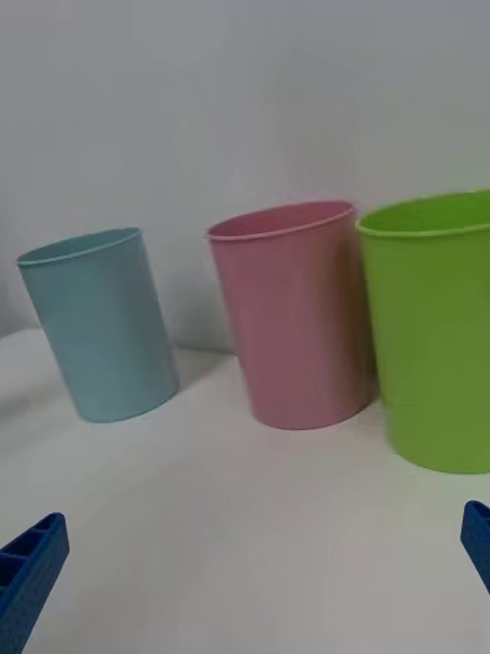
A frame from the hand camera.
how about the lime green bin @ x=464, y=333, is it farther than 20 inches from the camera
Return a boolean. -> False
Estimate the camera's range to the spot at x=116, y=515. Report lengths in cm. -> Somewhere near 50.2 centimetres.
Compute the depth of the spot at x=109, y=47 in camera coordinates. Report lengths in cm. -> Close to 70.1 centimetres.
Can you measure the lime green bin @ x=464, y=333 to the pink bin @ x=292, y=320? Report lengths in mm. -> It's about 169 millimetres.
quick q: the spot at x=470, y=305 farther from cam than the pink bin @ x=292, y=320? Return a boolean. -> False
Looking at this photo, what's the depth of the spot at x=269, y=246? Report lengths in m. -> I'd estimate 0.487 metres.
